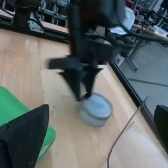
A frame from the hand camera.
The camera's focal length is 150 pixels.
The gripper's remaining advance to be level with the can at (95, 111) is twenty-one centimetres.
